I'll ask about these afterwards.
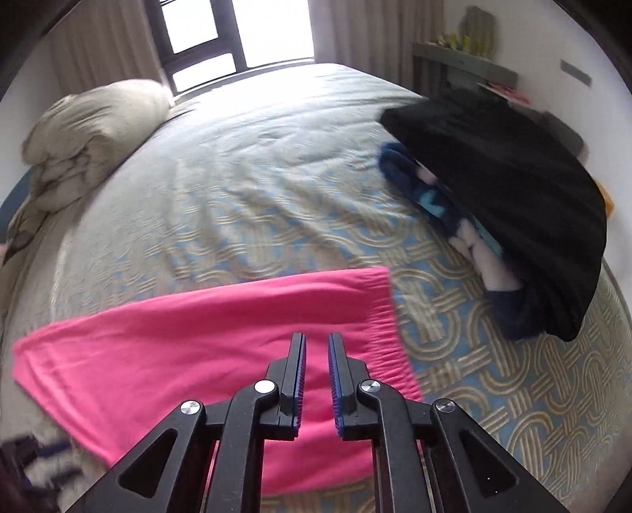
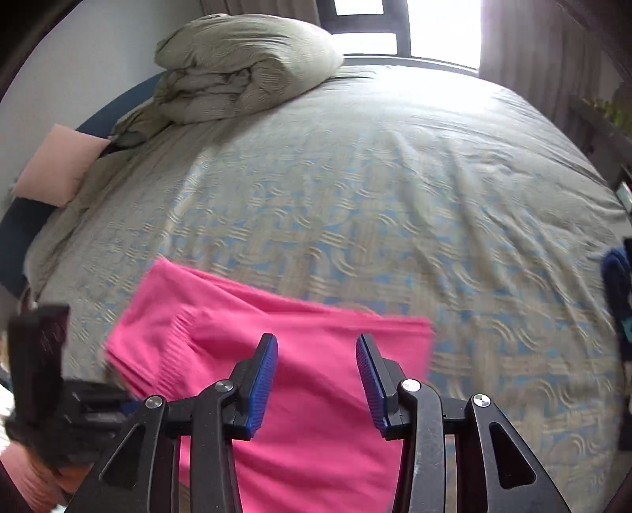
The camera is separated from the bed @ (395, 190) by 299 millimetres.
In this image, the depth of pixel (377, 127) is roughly 412 millimetres.
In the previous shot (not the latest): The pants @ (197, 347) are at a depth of 200 millimetres.
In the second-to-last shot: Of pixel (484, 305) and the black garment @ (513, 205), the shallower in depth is the black garment @ (513, 205).
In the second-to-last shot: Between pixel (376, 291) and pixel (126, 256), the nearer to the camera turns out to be pixel (376, 291).
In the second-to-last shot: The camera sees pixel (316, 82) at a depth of 715 millimetres.
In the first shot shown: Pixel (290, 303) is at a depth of 198 millimetres.
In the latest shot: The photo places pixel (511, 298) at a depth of 191 millimetres.
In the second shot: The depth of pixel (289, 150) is 410 millimetres.
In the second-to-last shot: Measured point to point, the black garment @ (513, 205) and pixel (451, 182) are 71 millimetres apart.
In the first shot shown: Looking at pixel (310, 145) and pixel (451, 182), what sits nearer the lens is pixel (451, 182).
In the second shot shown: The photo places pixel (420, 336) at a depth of 182 millimetres.
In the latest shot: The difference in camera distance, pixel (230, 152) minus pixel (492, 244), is 240 millimetres.
